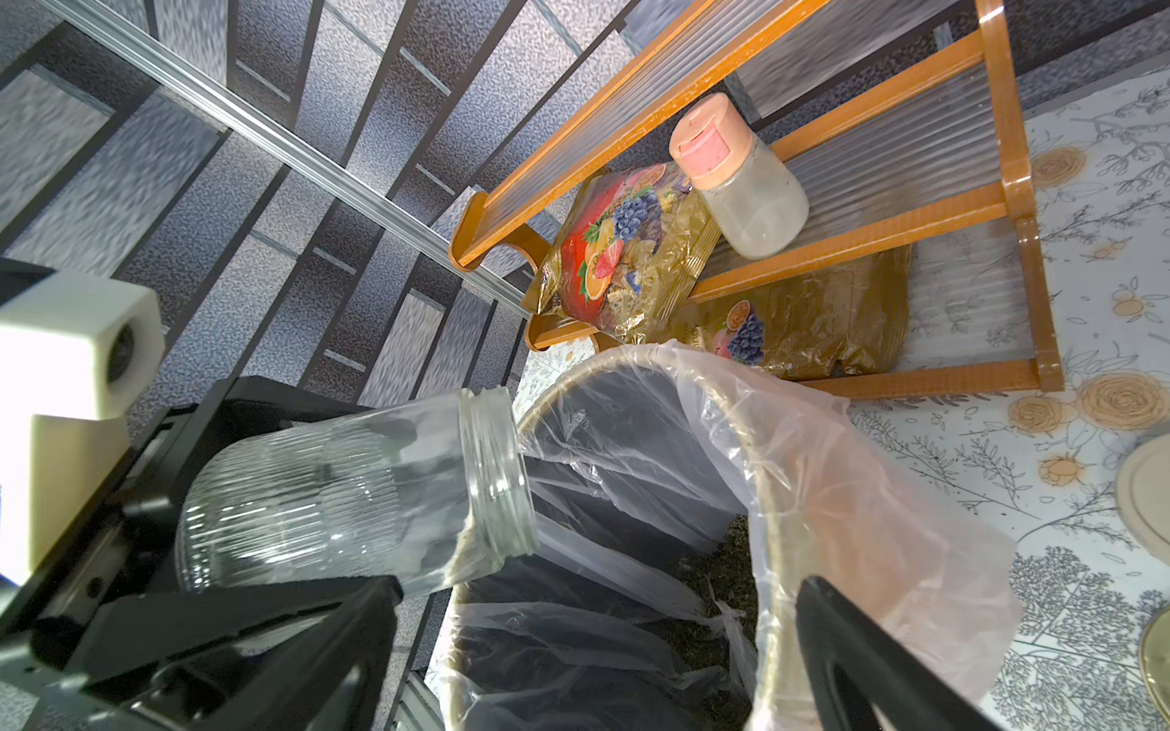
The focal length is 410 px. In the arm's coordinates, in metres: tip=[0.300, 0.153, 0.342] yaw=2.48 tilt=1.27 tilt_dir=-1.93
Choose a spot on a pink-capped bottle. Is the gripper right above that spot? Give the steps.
Pink-capped bottle: pixel (757, 201)
Going straight down, the gripper lands at: (939, 687)
Offset right in the picture ≈ 0.046 m (as if seen from straight overhead; perspective puts the point's pixel left of the landing spot)
Offset up in the picture ≈ 0.261 m
Picture right, in the arm's axes = (cos(yaw), sin(yaw)) = (cos(2.48), sin(2.48)) = (-0.789, 0.614)
Picture up, in the arm's axes = (-sin(yaw), cos(yaw)) = (-0.614, -0.789)
Move = offset right × picture right + offset up × picture up = 0.046 × (-0.789, 0.614) + 0.261 × (-0.614, -0.789) = (-0.197, -0.178) m
Goal = tip + move = (0.300, 0.153) + (-0.197, -0.178) = (0.103, -0.025) m
Length of the move = √((-0.197)² + (-0.178)²) = 0.266 m
Lined up (within 0.02 m)? 0.266 ≥ 0.02, so no
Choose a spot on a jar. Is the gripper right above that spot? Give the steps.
Jar: pixel (392, 491)
Going straight down, the gripper lands at: (939, 687)
Offset right in the picture ≈ -0.072 m
Offset up in the picture ≈ 0.038 m
Picture right, in the arm's axes = (cos(yaw), sin(yaw)) = (cos(2.48), sin(2.48)) = (-0.789, 0.614)
Picture up, in the arm's axes = (-sin(yaw), cos(yaw)) = (-0.614, -0.789)
Move = offset right × picture right + offset up × picture up = -0.072 × (-0.789, 0.614) + 0.038 × (-0.614, -0.789) = (0.033, -0.074) m
Goal = tip + move = (0.300, 0.153) + (0.033, -0.074) = (0.333, 0.079) m
Length of the move = √(0.033² + (-0.074)²) = 0.081 m
Lined up (within 0.02 m)? 0.081 ≥ 0.02, so no
